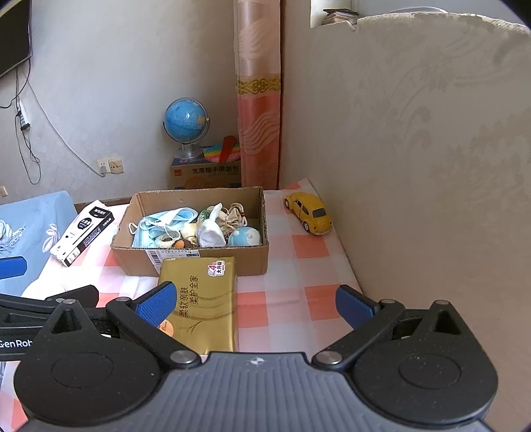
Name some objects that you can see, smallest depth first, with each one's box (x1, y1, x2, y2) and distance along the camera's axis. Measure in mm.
- cardboard box: [159, 257, 238, 355]; 238 mm
- cardboard box: [111, 187, 269, 276]; 334 mm
- light blue ball: [228, 227, 261, 247]; 335 mm
- blue face mask: [129, 208, 198, 248]; 363 mm
- yellow toy car: [284, 192, 332, 235]; 421 mm
- pink curtain: [234, 0, 280, 189]; 567 mm
- blue globe: [164, 98, 208, 144]; 952 mm
- cardboard box: [170, 154, 242, 190]; 1069 mm

